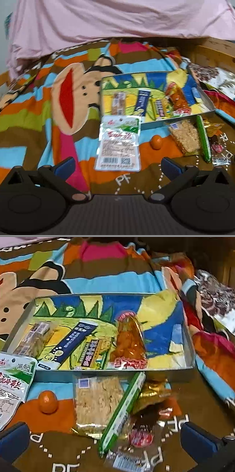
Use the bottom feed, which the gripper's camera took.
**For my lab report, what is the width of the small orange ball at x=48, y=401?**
0.030 m

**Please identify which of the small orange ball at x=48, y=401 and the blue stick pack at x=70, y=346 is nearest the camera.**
The small orange ball

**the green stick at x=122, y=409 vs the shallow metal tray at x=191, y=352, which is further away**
The shallow metal tray

